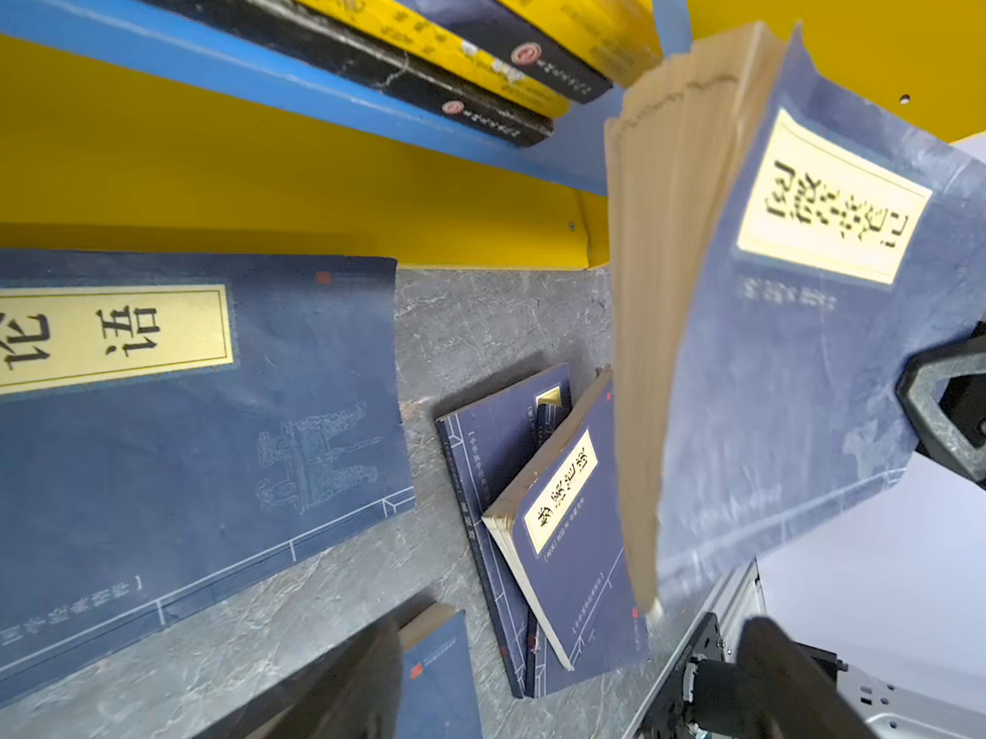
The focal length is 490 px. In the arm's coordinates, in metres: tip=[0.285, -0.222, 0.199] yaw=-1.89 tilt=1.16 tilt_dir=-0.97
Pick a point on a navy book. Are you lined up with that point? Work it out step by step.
Navy book: pixel (127, 424)
Spot straight below the gripper: (198, 607)
Gap right in the picture ≈ -0.038 m
Gap up in the picture ≈ 0.059 m
Picture right, in the arm's axes = (cos(yaw), sin(yaw)) = (cos(-1.89), sin(-1.89)) = (-0.314, -0.949)
Picture up, in the arm's axes = (-sin(yaw), cos(yaw)) = (0.949, -0.314)
Move = gap right × picture right + gap up × picture up = -0.038 × (-0.314, -0.949) + 0.059 × (0.949, -0.314) = (0.068, 0.018) m
Target = tip + move = (0.285, -0.222) + (0.068, 0.018) = (0.353, -0.204) m
Distance to move = √(0.068² + 0.018²) = 0.070 m
Lined up (within 0.02 m)? 0.070 ≥ 0.02, so no
